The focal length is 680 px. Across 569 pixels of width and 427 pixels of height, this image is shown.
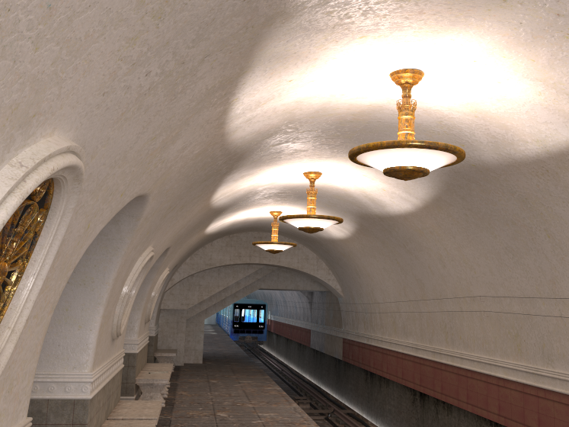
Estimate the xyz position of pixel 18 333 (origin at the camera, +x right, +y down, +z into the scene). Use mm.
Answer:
(-1249, 562, 3265)

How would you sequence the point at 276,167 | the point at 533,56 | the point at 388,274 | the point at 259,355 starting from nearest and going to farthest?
the point at 533,56, the point at 276,167, the point at 388,274, the point at 259,355

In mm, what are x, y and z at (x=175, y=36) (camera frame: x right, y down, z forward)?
(-506, -825, 3141)

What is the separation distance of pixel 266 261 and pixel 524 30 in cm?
1560

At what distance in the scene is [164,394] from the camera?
14.1 m

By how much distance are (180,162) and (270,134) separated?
1.68m

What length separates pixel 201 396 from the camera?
14.3 metres

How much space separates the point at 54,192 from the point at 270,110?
11.1 feet

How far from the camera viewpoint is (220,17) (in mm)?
3348

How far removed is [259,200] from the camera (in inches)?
526

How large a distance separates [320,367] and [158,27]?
2288 centimetres

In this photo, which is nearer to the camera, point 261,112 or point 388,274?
point 261,112

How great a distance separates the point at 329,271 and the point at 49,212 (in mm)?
17226

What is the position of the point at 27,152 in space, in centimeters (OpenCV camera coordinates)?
(-95, -22, 253)

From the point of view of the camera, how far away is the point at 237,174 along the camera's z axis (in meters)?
9.17

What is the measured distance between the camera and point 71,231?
4.01m

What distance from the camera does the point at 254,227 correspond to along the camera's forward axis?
18.8 meters

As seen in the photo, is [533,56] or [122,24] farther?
[533,56]

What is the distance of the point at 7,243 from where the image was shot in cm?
281

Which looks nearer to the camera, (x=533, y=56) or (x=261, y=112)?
(x=533, y=56)

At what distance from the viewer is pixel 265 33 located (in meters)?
4.05

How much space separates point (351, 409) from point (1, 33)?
61.8 feet

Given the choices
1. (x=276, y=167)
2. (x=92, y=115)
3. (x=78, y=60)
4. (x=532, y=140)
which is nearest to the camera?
(x=78, y=60)
